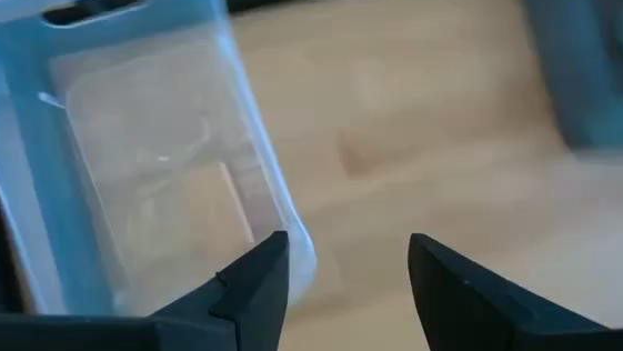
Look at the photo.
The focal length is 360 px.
<question>What's the distance to the tan block at column 199, row 211 from the camera position?
A: 53 cm
B: 27 cm</question>
<answer>B</answer>
<question>Tell me the distance from the viewpoint to the spot at pixel column 76, row 97.
A: 45 cm
B: 74 cm
C: 27 cm</question>
<answer>C</answer>
<question>What's the distance from my viewpoint to the spot at pixel column 575, row 193?
A: 15 cm
B: 30 cm</question>
<answer>B</answer>
<question>Tell me how far into the scene the spot at pixel column 608, row 298 sits, measured from the camera.
A: 12 cm
B: 18 cm
C: 7 cm
D: 29 cm</question>
<answer>D</answer>
<question>camera to the spot at pixel column 410, row 29 distance pls
A: 61 cm
B: 125 cm
C: 30 cm
D: 15 cm</question>
<answer>C</answer>
<question>Depth estimate for the spot at pixel column 213, row 130, please.
A: 45 cm
B: 17 cm
C: 11 cm
D: 28 cm</question>
<answer>D</answer>
<question>I want to know how far the spot at pixel column 347, row 150 is from the camera.
A: 29 cm
B: 48 cm</question>
<answer>A</answer>
